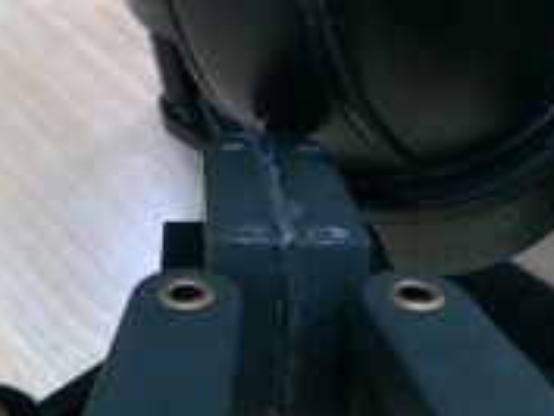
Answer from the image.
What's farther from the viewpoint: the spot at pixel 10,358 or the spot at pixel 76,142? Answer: spot at pixel 76,142
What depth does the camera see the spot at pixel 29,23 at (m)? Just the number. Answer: 0.353
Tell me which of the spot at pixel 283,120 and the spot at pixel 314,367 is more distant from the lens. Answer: spot at pixel 283,120
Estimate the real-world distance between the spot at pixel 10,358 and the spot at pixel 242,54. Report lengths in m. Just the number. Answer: 0.192
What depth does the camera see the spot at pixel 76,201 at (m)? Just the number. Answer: 0.284
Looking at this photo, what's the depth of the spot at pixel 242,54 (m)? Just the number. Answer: 0.098
